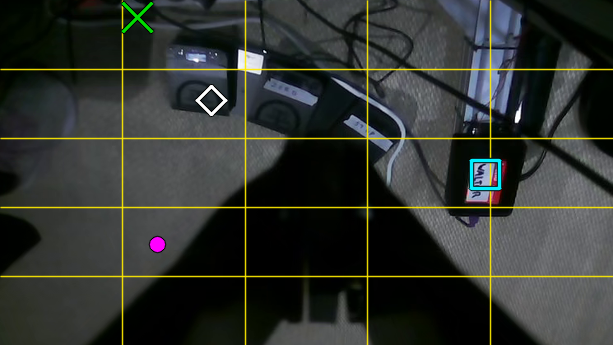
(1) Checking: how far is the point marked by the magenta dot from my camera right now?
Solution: about 0.888 m
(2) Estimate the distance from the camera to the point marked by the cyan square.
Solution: about 0.662 m
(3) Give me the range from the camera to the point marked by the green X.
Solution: about 0.644 m
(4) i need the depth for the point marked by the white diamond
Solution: about 0.693 m
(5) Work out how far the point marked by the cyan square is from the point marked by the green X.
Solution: about 0.553 m
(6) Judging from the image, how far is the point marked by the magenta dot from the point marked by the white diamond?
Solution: about 0.352 m
